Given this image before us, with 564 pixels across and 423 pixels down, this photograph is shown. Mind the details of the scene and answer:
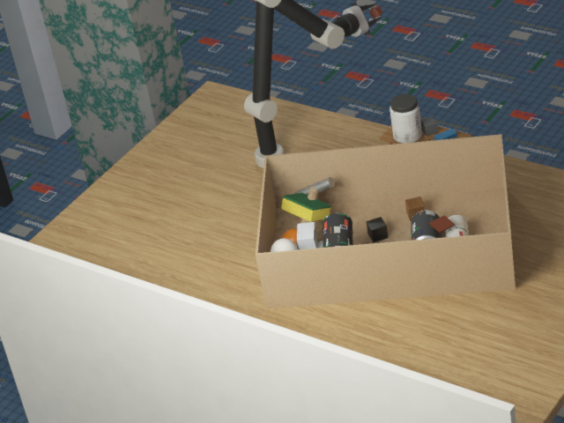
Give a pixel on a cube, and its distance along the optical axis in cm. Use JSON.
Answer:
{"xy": [414, 206], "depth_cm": 425.7}

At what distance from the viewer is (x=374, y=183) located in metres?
4.338

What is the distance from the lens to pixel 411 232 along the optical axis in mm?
4160

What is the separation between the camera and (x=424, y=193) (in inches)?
171.23

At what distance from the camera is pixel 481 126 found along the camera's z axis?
235.24 inches

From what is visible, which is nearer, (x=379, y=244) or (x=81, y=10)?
(x=379, y=244)

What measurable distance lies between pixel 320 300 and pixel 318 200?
12.18 inches

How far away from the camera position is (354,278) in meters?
4.022

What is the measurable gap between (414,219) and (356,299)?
0.880ft

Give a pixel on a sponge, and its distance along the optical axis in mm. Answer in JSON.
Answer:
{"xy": [306, 207], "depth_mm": 4205}

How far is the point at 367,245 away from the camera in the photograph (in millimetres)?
3958

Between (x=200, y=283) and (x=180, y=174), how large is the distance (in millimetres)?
484

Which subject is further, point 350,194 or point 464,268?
point 350,194

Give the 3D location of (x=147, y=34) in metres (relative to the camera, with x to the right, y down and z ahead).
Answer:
(-0.402, -0.528, 5.053)

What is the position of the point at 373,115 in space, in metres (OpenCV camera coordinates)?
(0.331, -0.350, 6.131)

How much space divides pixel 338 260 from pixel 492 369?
45.3 centimetres

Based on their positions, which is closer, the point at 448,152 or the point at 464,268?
the point at 464,268

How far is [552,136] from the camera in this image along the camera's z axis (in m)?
5.866

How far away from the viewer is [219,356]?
3.939 m
